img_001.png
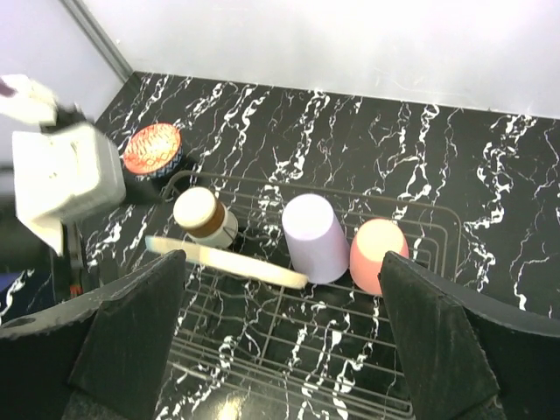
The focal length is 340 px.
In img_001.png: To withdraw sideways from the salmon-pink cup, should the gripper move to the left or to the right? left
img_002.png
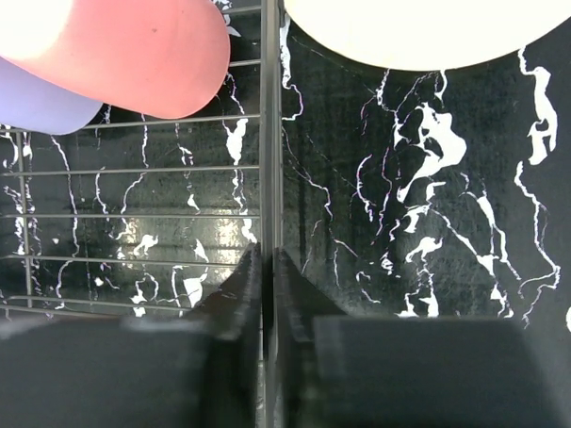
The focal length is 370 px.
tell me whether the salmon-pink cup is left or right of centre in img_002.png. left
